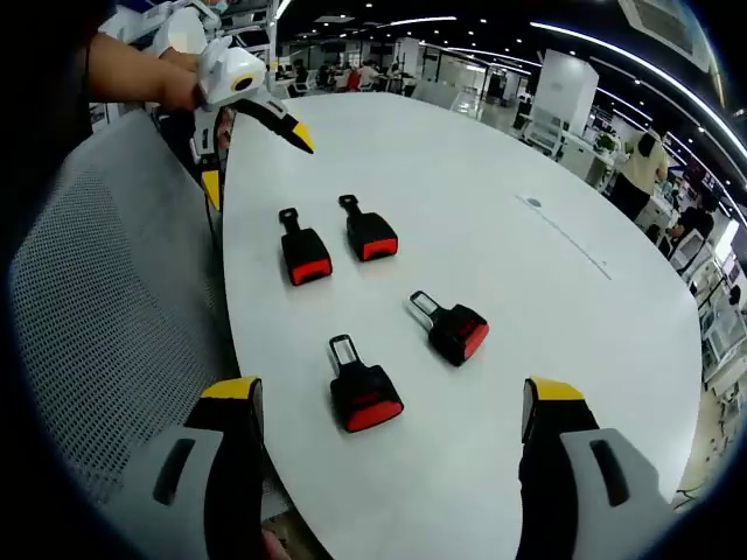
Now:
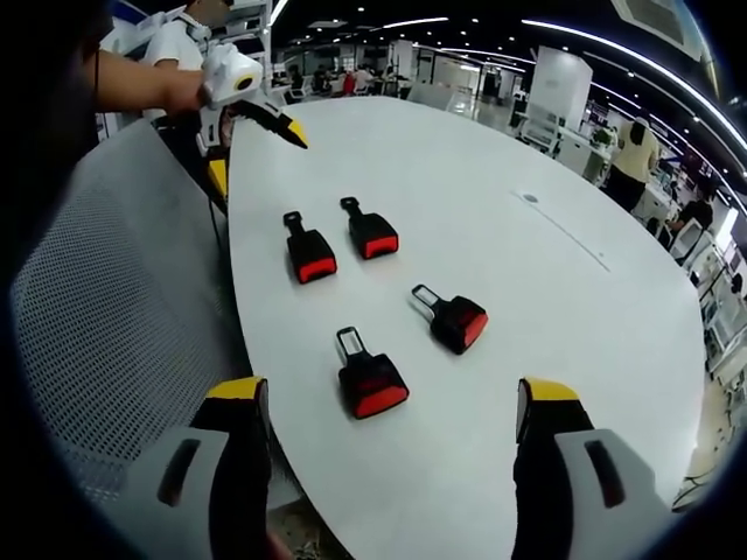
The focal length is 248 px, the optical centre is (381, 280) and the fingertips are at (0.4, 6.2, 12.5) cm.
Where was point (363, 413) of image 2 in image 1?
[355, 427]
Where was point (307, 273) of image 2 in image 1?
[301, 275]
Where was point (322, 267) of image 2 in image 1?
[317, 269]
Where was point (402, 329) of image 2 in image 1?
[398, 338]
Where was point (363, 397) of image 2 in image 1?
[356, 411]
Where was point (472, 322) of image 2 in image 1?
[472, 333]
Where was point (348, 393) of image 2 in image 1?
[340, 406]
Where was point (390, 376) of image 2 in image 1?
[384, 389]
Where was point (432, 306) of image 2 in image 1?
[431, 314]
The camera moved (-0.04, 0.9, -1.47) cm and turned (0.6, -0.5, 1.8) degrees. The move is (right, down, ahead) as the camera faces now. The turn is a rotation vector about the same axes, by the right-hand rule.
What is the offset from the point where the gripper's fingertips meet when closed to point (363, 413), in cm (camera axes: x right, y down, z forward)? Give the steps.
Same point in image 1: (355, 427)
Lens distortion: too large to triangulate
Estimated depth ≈ 19.5 cm
Right of the camera ≈ -1.6 cm
Down from the camera ≈ 11.7 cm
From the fingertips = (right, down, depth) − fingertips = (-1.6, 11.7, 19.5) − (0.4, 6.2, 12.5) = (-2.0, 5.5, 7.0) cm
Would closing now pinch that exact spot? no
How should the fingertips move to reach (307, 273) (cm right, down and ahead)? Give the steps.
Same point in image 1: (301, 275)
Lens distortion: small
Corrected for the turn = (301, 275) rotated by (-0.6, 0.5, -1.8) degrees = (303, 280)
Parallax in y = 280 − 273 = 7 px, too small to triangulate
Estimated depth ≈ 29.1 cm
Right of the camera ≈ -9.0 cm
Down from the camera ≈ -0.9 cm
From the fingertips = (right, down, depth) − fingertips = (-9.0, -0.9, 29.1) − (0.4, 6.2, 12.5) = (-9.4, -7.1, 16.6) cm
Would closing now pinch that exact spot? no
